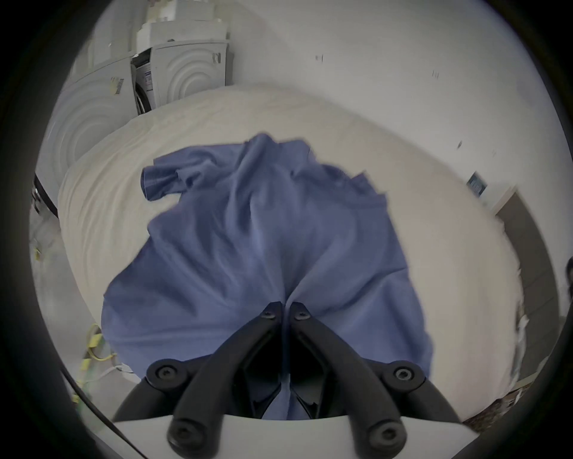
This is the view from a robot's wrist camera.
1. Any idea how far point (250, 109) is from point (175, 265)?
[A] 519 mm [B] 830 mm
A
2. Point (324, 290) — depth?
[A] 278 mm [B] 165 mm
B
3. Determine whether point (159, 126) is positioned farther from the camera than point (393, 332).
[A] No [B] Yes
B
